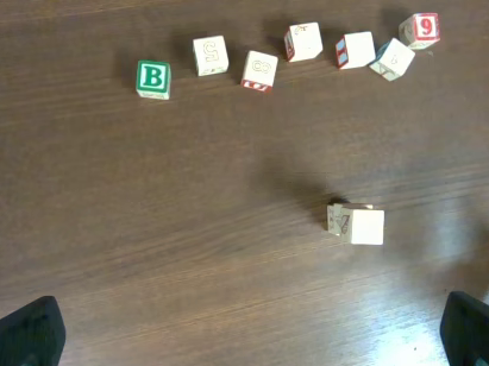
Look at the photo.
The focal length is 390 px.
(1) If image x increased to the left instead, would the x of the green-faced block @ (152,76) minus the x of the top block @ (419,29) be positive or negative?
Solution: positive
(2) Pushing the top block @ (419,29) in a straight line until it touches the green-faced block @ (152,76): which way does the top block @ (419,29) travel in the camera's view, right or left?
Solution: left
